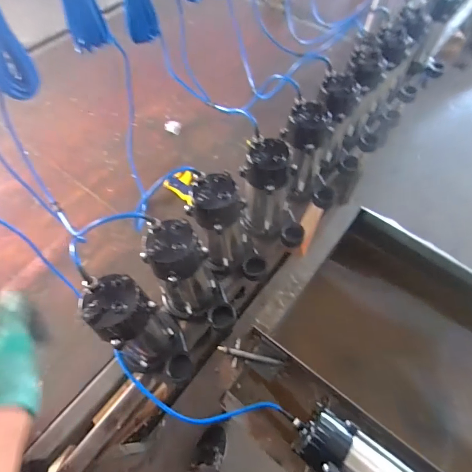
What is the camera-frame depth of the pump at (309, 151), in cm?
79.2
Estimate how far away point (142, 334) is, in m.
0.501
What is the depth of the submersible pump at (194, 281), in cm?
60.8
